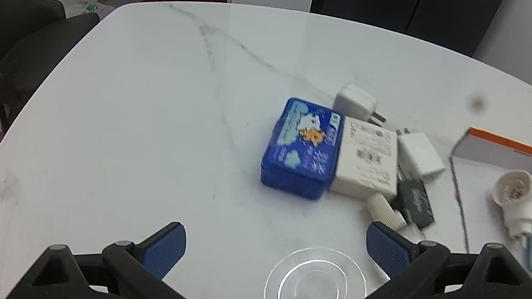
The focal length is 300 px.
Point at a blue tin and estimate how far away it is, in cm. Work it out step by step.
Location: (299, 159)
Opposite edges: (271, 138), (336, 160)
Span in pixels = sqrt((336 - 271)^2 + (160 - 138)^2) = 69 px
Real span ≈ 6.1 cm
Depth = focal length * real span / span in pixels = 300 * 6.1 / 69 = 26.5 cm
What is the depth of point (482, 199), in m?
0.291
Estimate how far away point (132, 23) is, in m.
0.413
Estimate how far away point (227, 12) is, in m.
0.451
